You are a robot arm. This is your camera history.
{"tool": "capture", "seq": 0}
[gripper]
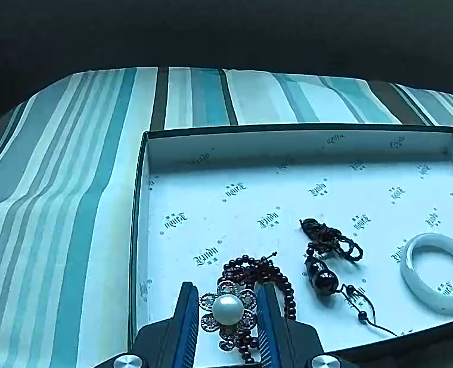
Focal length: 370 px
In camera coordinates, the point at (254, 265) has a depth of 9 inches.
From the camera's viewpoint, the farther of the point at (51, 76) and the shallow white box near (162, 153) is the point at (51, 76).
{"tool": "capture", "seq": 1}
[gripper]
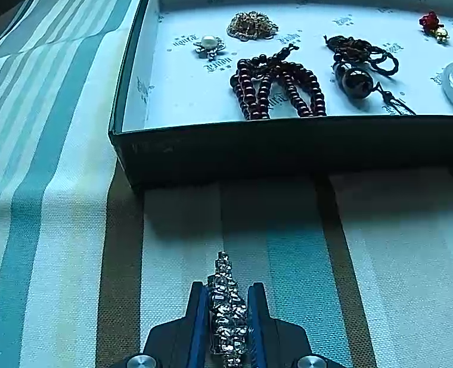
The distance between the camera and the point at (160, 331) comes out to 4 inches.
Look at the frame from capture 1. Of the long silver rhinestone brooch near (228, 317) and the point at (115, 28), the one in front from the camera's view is the long silver rhinestone brooch near (228, 317).
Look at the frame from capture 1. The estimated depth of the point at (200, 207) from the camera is 6 inches.
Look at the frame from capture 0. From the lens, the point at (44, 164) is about 14 inches away.
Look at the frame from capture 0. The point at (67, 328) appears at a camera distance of 8 inches.
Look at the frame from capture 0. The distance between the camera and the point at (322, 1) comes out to 26 inches.
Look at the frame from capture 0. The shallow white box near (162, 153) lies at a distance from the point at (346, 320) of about 8 inches.
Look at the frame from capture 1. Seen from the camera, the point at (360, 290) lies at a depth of 5 inches.
